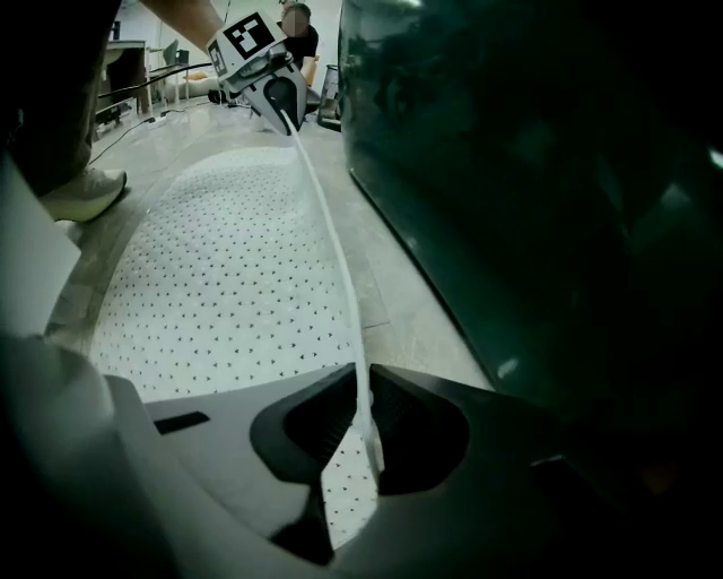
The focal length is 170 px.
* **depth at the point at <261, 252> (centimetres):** 17.5
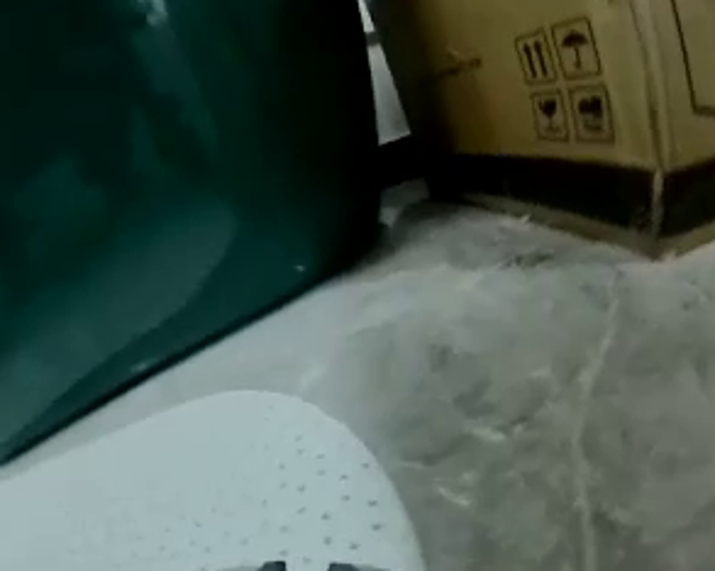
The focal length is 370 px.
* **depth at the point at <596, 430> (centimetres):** 15.2
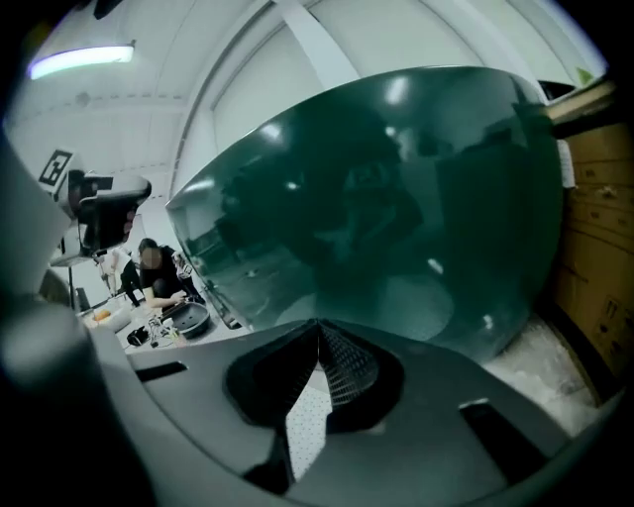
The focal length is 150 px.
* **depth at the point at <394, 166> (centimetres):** 14.8
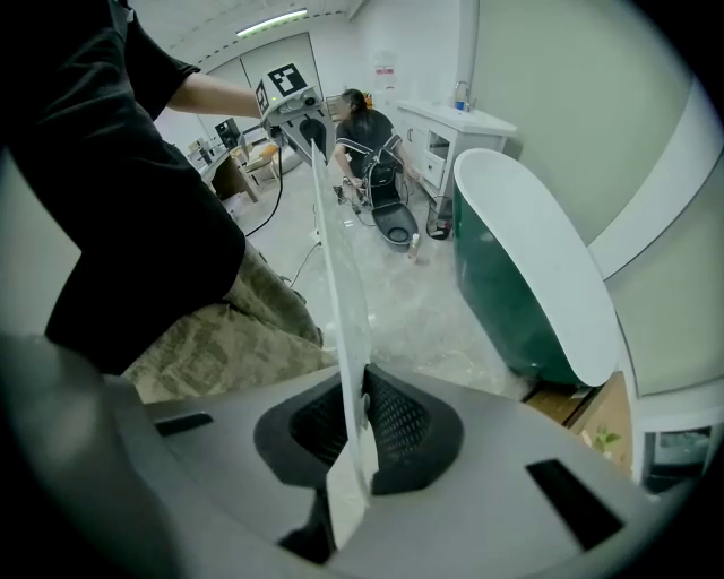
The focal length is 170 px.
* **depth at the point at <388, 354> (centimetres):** 94.2
